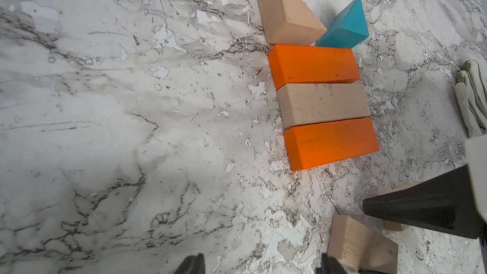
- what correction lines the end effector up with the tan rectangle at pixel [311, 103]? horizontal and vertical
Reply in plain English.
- 4.1 cm to the right and 1.9 cm up, then it's aligned.
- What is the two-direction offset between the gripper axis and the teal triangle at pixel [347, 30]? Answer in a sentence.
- To center the teal triangle at pixel [347, 30] on the tool axis, the gripper moves 7.6 cm to the right and 6.3 cm up.
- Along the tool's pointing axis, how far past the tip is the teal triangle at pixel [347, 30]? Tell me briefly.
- Roughly 15.5 cm.
